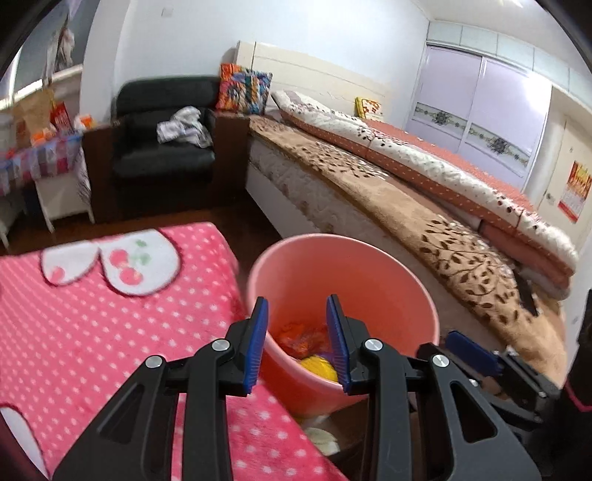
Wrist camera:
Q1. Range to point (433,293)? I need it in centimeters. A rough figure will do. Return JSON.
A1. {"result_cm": 43}

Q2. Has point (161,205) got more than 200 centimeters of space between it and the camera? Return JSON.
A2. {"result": false}

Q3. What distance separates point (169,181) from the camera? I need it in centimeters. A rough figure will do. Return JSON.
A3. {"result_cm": 100}

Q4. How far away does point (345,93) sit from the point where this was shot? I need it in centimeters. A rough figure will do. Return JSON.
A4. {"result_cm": 179}

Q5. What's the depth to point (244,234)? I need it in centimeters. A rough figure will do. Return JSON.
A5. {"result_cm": 114}

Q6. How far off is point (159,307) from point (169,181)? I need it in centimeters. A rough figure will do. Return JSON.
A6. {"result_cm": 102}

